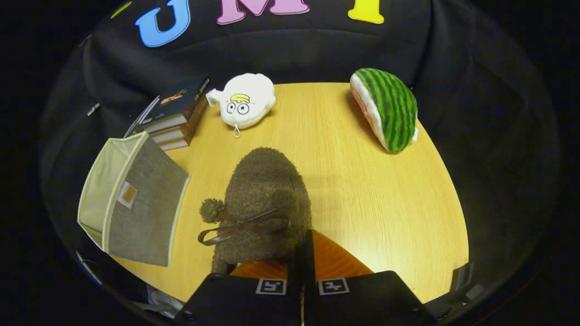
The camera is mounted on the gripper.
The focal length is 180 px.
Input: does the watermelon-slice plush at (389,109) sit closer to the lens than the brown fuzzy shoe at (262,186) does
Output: no
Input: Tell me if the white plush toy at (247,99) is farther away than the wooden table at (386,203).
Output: yes
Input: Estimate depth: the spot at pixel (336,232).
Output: about 28.5 centimeters
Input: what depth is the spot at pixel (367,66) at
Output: about 65.8 centimeters
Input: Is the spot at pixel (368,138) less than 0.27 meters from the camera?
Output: no
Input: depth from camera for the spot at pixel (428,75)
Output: about 59.0 centimeters
